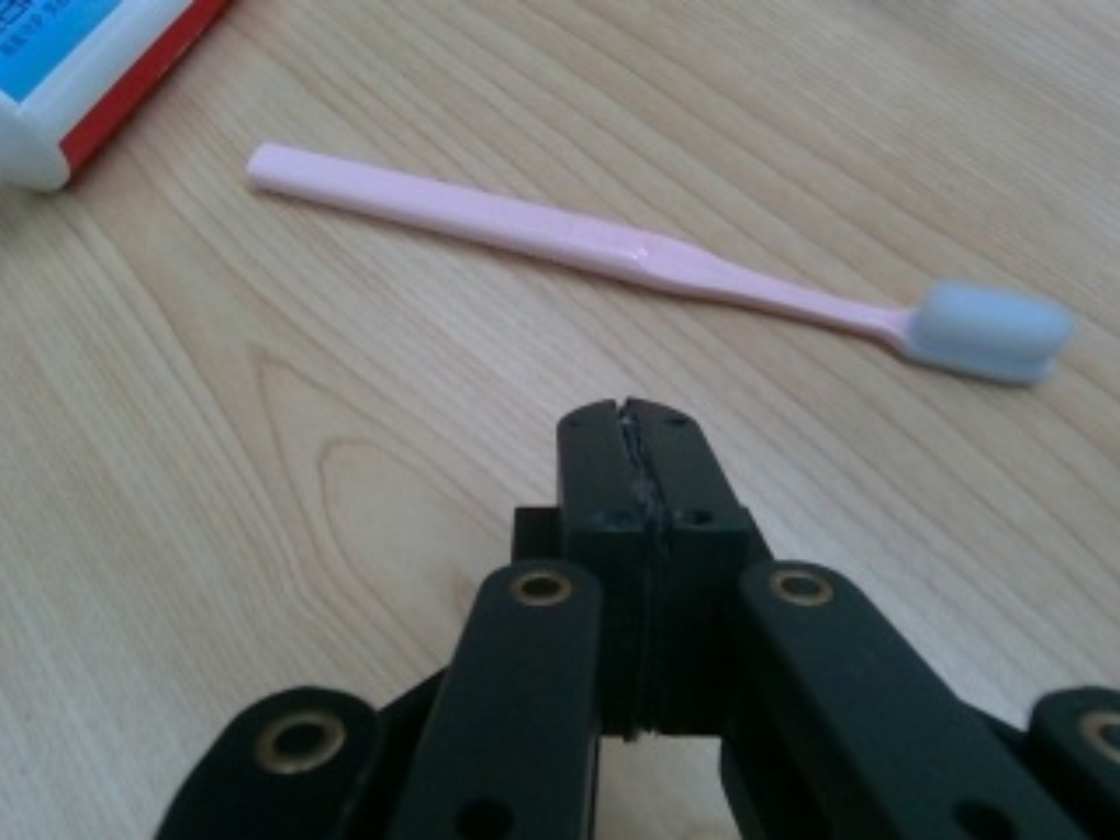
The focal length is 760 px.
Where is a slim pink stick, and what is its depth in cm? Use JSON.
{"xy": [621, 253], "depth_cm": 16.9}
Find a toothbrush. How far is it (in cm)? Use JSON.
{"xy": [985, 334], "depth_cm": 14.8}
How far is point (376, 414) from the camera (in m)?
0.163
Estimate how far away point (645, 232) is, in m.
0.171
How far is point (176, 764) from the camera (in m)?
0.134
